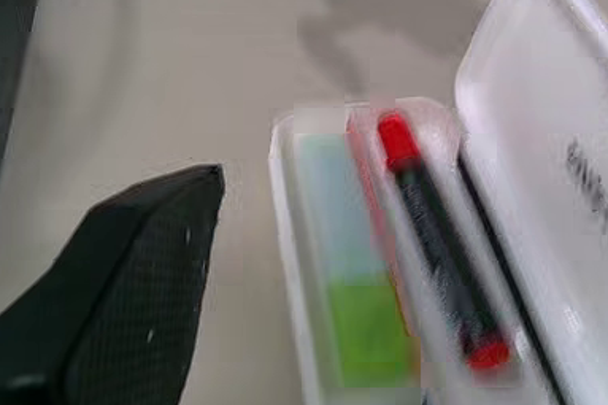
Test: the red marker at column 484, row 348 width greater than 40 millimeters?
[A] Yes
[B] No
B
